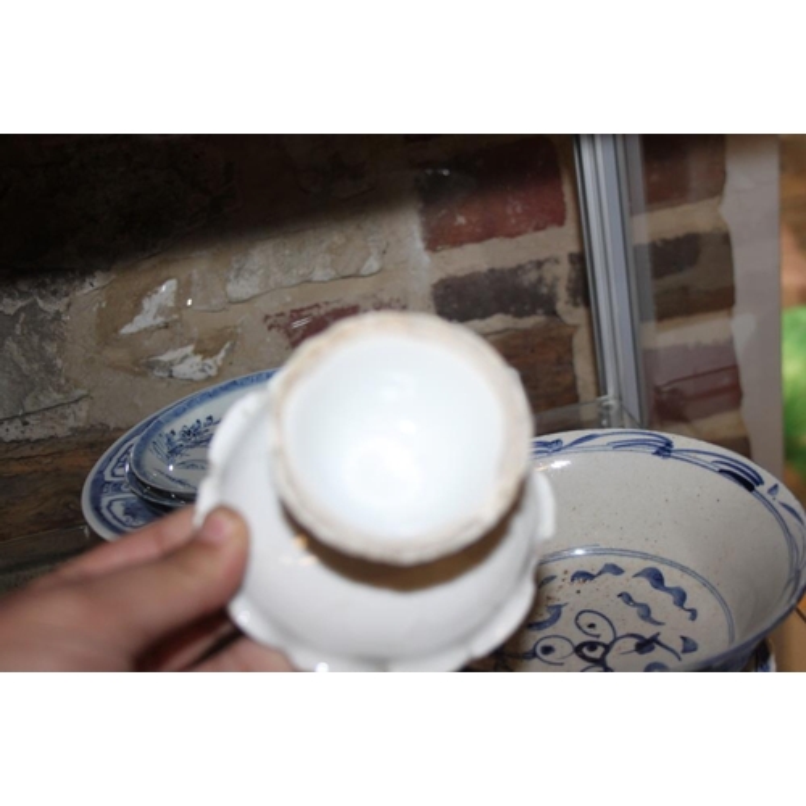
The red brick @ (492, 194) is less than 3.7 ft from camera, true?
Nope.
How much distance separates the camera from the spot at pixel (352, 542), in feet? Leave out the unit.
3.8
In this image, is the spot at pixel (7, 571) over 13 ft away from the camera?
Nope.
